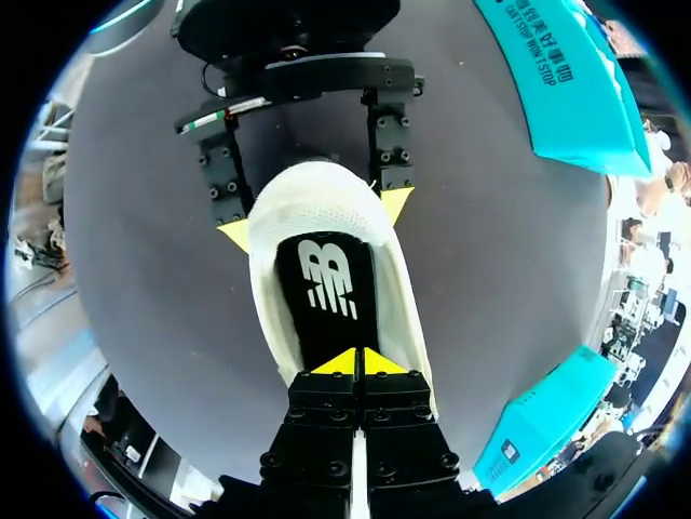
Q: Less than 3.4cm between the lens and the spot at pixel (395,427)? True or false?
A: False
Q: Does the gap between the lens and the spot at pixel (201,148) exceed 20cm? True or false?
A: False
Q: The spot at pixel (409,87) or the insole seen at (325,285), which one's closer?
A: The spot at pixel (409,87)
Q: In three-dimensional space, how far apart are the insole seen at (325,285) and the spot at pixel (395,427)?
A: 9.7cm
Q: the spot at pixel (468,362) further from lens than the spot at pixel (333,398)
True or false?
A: True
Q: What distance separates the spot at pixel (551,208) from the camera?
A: 21.3cm
